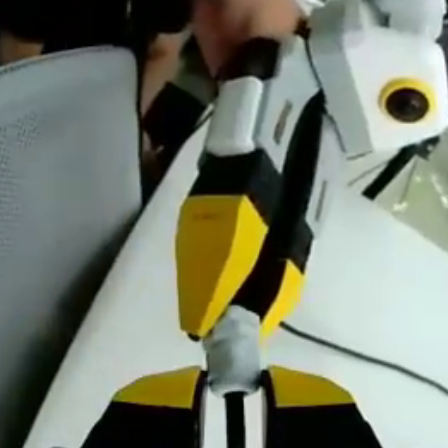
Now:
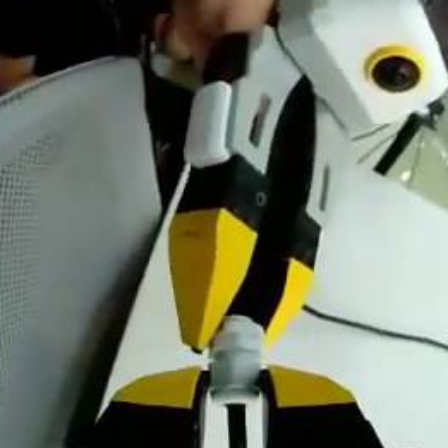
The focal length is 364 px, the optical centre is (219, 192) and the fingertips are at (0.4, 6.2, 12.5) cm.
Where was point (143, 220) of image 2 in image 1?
[120, 213]
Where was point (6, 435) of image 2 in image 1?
out of view
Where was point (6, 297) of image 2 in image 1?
out of view
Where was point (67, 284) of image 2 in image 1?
[36, 263]
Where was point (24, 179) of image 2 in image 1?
[9, 151]
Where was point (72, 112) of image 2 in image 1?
[65, 94]
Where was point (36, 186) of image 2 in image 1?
[21, 159]
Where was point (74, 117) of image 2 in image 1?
[68, 99]
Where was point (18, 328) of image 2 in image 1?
out of view
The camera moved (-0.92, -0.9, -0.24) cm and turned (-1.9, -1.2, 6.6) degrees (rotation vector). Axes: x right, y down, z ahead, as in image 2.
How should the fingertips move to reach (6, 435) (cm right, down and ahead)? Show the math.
In image 1: out of view, so can't triangulate
Depth by eye ≈ 16.5 cm
Right of the camera ≈ -13.8 cm
Down from the camera ≈ 15.6 cm
From the fingertips = (right, down, depth) − fingertips = (-13.8, 15.6, 16.5) − (0.4, 6.2, 12.5) = (-14.2, 9.4, 4.0) cm
Between the fingers? no
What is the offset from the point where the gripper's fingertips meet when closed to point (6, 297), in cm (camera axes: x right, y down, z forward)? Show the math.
In image 1: out of view, so can't triangulate
Depth by eye ≈ 19.1 cm
Right of the camera ≈ -13.2 cm
Down from the camera ≈ 6.5 cm
From the fingertips = (right, down, depth) − fingertips = (-13.2, 6.5, 19.1) − (0.4, 6.2, 12.5) = (-13.6, 0.3, 6.6) cm
Between the fingers? no
